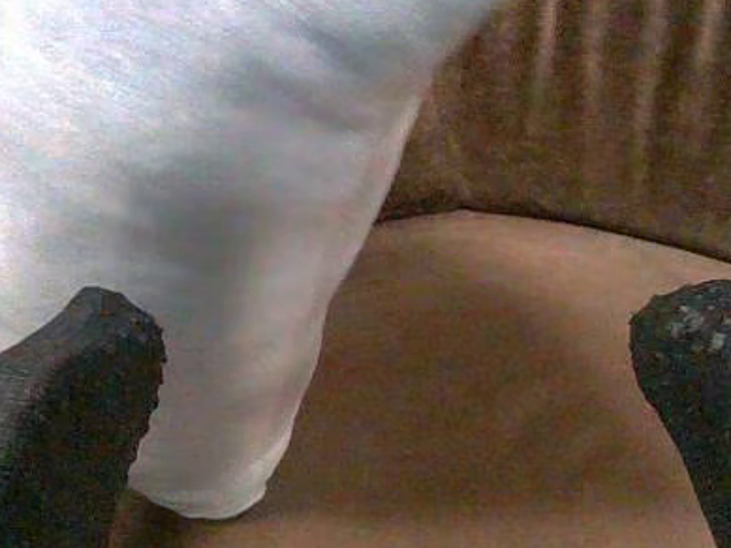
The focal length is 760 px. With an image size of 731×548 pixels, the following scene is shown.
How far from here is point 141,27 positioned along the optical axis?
16.6 centimetres

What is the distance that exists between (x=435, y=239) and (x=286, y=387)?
0.311 metres

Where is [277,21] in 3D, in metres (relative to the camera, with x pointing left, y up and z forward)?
(0.018, 0.052, 0.155)

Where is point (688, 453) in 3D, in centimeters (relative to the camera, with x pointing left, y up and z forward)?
(-4.0, -2.2, 9.5)

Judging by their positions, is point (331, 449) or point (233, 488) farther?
point (331, 449)

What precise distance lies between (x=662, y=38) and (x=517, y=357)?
21.3 cm

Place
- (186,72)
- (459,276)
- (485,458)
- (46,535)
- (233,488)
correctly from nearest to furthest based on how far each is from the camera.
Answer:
(46,535), (186,72), (233,488), (485,458), (459,276)

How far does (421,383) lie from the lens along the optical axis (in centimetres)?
46.7

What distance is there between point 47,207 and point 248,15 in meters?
0.083

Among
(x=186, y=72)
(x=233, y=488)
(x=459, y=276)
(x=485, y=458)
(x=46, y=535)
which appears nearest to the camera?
(x=46, y=535)

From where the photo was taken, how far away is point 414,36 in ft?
0.503

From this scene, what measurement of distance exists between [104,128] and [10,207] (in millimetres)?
49

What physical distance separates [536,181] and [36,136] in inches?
16.70

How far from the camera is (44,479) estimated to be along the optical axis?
0.226ft

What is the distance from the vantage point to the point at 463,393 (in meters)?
0.458

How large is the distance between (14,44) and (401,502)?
1.014 ft

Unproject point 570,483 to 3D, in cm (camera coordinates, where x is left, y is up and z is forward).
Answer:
(-10.9, -11.2, 40.5)

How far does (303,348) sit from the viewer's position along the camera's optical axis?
0.275 metres

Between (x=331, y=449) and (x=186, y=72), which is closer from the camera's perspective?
(x=186, y=72)

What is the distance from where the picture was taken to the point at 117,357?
88 mm

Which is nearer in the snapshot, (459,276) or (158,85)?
(158,85)

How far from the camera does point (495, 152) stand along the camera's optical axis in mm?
553

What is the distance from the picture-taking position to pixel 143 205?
190mm
